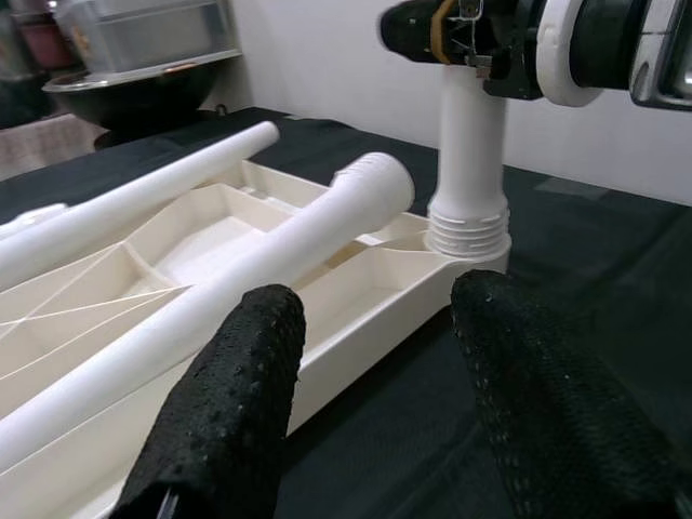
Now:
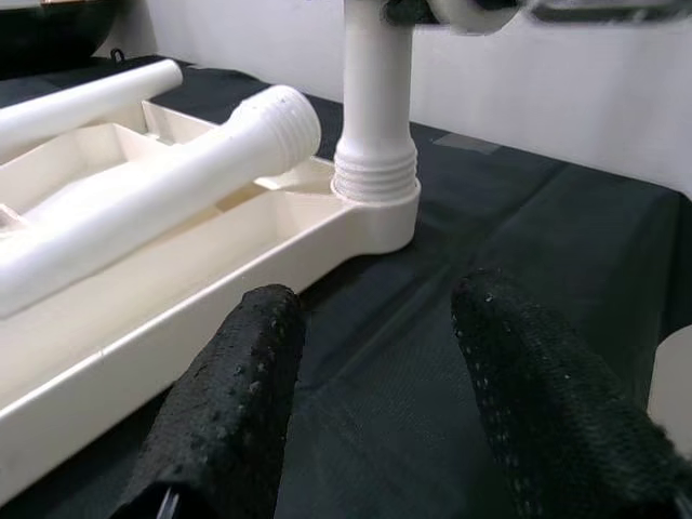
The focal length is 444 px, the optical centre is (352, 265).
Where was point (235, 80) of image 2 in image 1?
[330, 129]
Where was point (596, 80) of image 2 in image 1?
out of view
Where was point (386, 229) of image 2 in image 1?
hidden
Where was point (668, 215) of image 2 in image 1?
out of view
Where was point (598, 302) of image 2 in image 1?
out of view
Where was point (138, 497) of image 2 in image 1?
on the gripper
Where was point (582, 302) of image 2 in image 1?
out of view
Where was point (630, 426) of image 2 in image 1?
on the gripper
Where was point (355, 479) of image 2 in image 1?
out of view
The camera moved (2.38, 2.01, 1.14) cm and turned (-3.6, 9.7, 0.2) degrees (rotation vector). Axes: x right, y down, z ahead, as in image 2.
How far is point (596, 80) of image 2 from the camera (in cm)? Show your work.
Same point in image 1: out of view, so can't triangulate
Estimated depth ~ 39.5 cm
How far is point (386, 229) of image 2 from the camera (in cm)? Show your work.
Same point in image 1: hidden, so can't triangulate
Estimated depth ~ 30.1 cm
